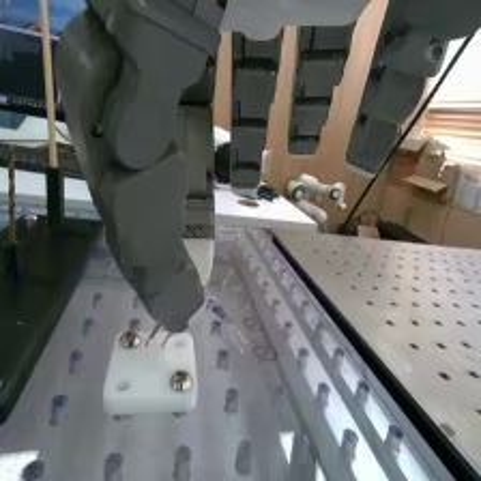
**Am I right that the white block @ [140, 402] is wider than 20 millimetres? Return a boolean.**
True

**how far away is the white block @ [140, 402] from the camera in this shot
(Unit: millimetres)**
I'd estimate 124 millimetres.

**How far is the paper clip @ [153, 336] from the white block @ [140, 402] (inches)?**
My estimate is 1.3 inches.

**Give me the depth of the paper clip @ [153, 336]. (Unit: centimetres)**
15.3 centimetres, roughly.

